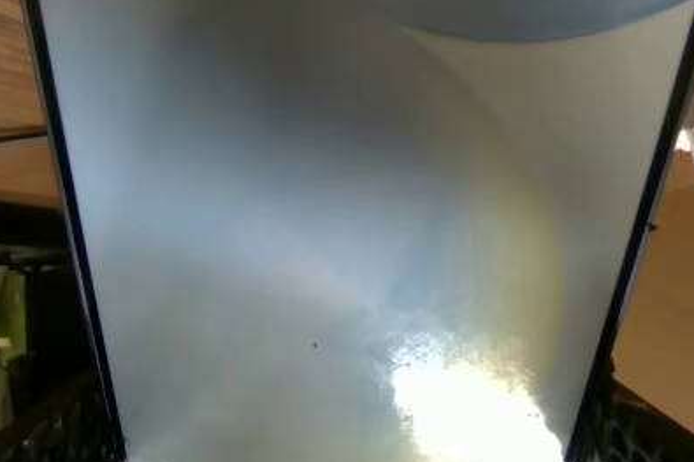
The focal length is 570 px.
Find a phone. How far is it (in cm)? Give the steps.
Pixel: (357, 236)
Opposite edges: (65, 198), (657, 198)
Apparent size = 657 - 65 = 592 px
Physical size ≈ 7.4 cm
Distance from the camera = focal length * physical size / apparent size = 570 * 7.4 / 592 = 7.1 cm
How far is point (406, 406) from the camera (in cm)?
8.4
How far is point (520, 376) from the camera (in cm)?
8.2
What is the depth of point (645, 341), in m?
0.703
